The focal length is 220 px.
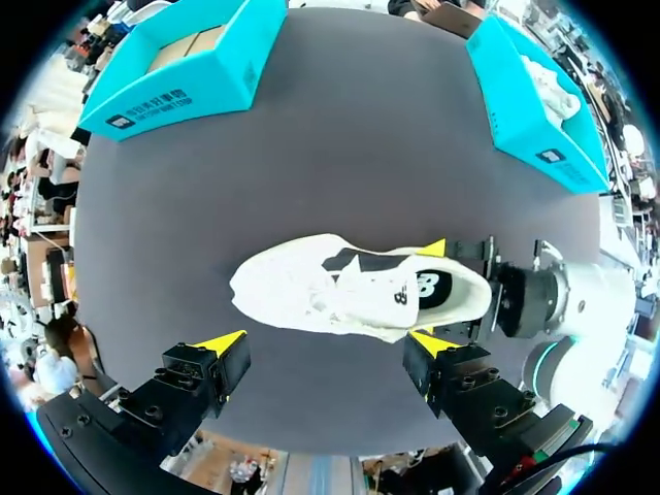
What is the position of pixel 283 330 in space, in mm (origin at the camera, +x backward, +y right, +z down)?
(-291, -64, 110)

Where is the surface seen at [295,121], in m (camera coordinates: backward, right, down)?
(-0.268, -0.047, -0.187)

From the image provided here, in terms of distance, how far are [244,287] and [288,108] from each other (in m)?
0.255

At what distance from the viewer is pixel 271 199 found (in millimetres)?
278

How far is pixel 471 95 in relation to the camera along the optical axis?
0.845 ft

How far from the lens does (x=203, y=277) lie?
287mm

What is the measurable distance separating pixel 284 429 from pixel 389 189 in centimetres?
45.3

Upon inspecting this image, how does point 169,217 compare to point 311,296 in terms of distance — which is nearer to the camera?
point 311,296

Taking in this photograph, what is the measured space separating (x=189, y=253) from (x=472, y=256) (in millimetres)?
386

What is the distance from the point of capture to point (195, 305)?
29.1 centimetres

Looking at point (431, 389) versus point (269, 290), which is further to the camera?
point (269, 290)

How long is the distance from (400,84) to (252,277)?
36.2 cm

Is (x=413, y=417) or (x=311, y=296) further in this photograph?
(x=413, y=417)

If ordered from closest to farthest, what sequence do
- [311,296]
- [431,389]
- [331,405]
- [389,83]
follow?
1. [431,389]
2. [311,296]
3. [389,83]
4. [331,405]

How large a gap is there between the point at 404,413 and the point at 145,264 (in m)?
0.538

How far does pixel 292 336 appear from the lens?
0.292 m

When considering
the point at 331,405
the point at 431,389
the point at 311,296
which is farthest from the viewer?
the point at 331,405

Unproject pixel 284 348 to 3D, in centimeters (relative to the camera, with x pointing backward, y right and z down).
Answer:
(-29.3, -6.4, 14.0)

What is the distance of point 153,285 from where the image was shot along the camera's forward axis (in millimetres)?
290

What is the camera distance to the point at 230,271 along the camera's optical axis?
0.938 ft

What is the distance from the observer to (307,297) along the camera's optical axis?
8.69 inches

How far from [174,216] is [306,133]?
0.239 metres

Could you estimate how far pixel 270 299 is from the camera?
22.6 cm
